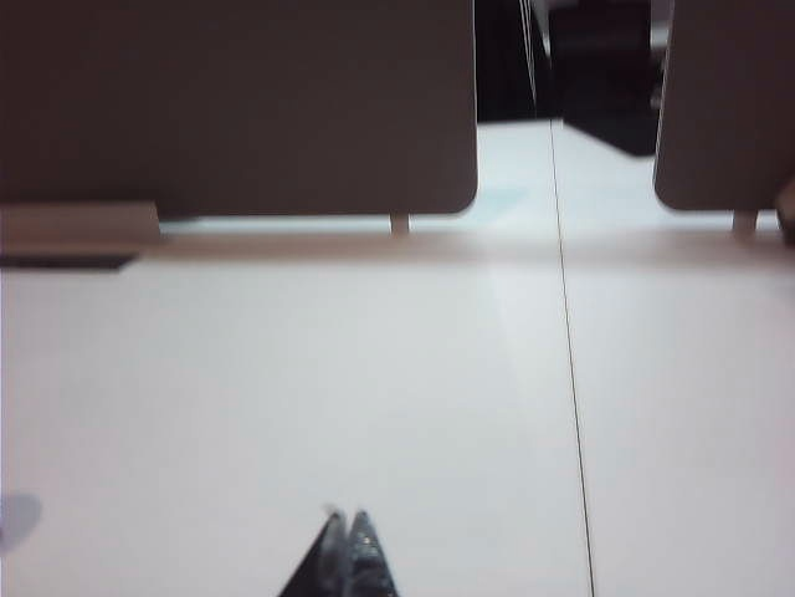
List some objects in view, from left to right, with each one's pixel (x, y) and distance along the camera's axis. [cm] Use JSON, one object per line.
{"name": "dark gray desk divider", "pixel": [189, 108], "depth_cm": 69.0}
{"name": "dark gray desk divider", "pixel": [727, 139], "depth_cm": 58.9}

